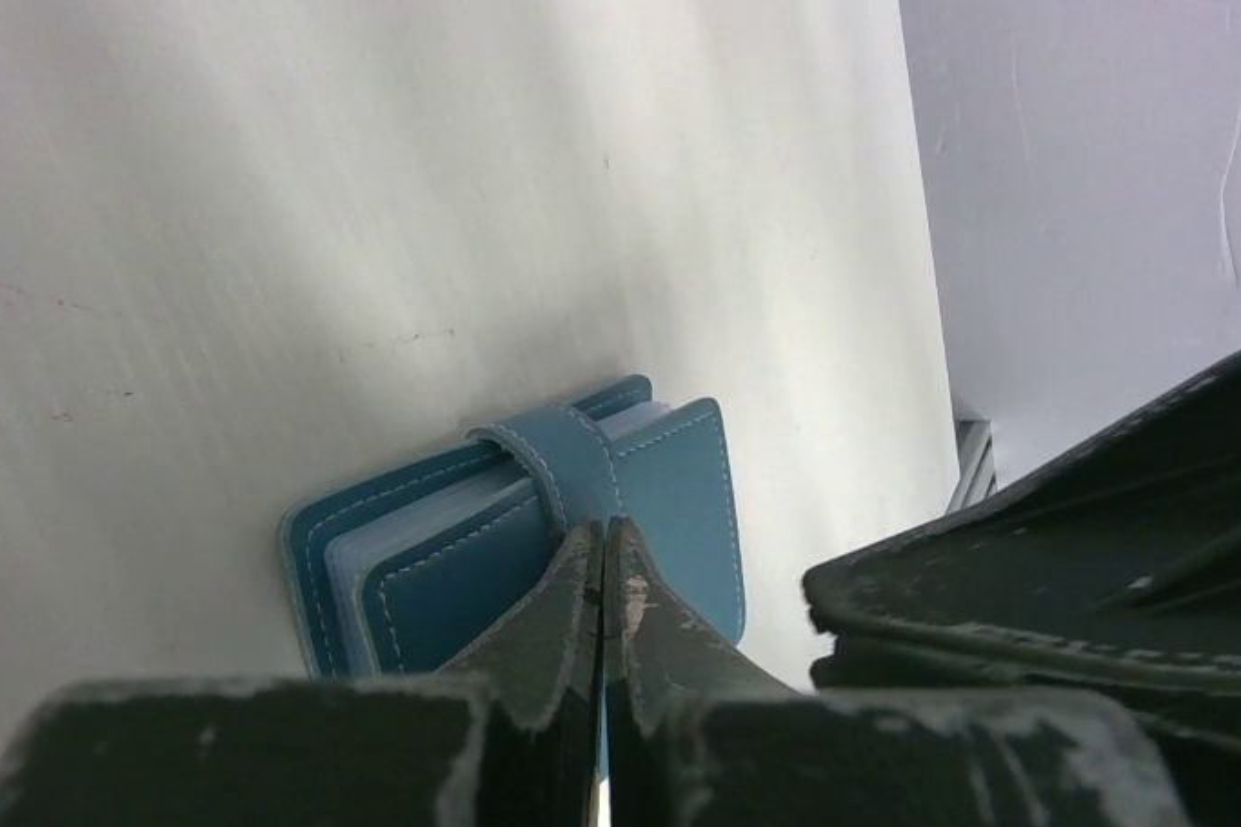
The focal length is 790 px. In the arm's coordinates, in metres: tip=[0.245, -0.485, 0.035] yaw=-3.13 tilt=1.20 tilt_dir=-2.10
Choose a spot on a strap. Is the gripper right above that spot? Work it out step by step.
Strap: pixel (555, 440)
Going straight down, the gripper lands at: (603, 536)
Error right in the picture ≈ -0.006 m
Error up in the picture ≈ 0.018 m
Picture right, in the arm's axes = (cos(yaw), sin(yaw)) = (cos(-3.13), sin(-3.13)) = (-1.000, -0.012)
Picture up, in the arm's axes = (-sin(yaw), cos(yaw)) = (0.012, -1.000)
Move = error right * picture right + error up * picture up = -0.006 * (-1.000, -0.012) + 0.018 * (0.012, -1.000) = (0.006, -0.018) m
Goal = tip + move = (0.245, -0.485) + (0.006, -0.018) = (0.251, -0.503) m
Length of the move = sqrt(0.006^2 + (-0.018)^2) = 0.019 m
Lined up (within 0.02 m)? 0.019 < 0.02, so yes
